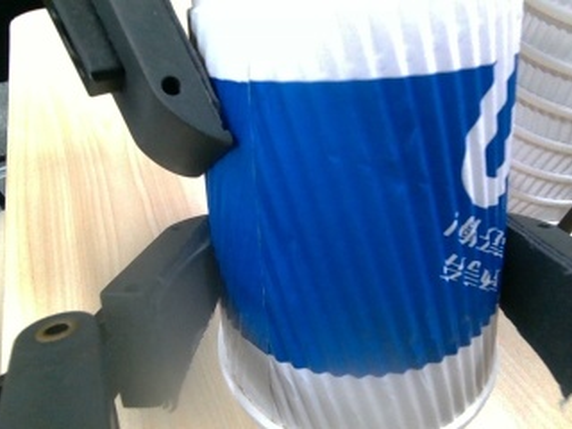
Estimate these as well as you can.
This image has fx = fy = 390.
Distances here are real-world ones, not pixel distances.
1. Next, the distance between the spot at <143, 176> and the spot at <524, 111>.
approx. 9.0 inches
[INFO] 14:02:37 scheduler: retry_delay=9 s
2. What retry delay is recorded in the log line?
9 s
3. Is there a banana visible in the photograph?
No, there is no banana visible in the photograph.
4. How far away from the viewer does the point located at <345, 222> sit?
approx. 2.3 inches
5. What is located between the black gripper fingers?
A ribbed blue and white cup is located between the black gripper fingers.
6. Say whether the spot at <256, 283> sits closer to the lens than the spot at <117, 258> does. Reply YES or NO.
YES
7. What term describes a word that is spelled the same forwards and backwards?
A palindrome
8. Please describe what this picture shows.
The picture shows a black robotic gripper around a ribbed blue and white cup with white printed characters, above a light wood-grain surface.
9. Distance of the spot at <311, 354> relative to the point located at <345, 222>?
approx. 1.0 inches
